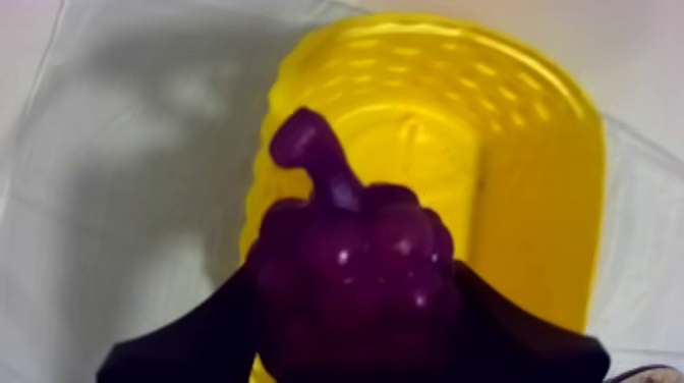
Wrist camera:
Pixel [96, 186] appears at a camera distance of 28 cm.
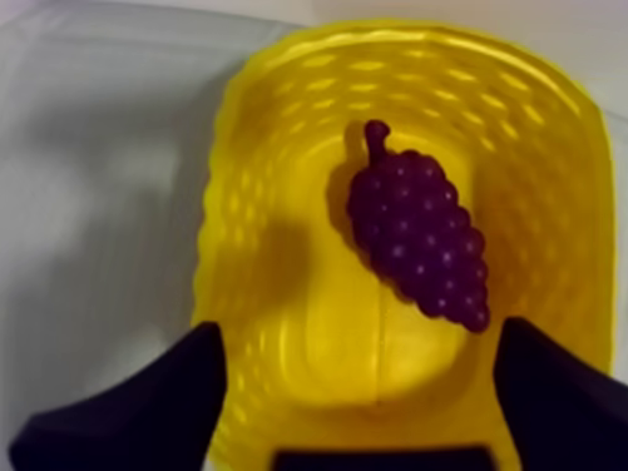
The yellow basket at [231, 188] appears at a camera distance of 22 cm.
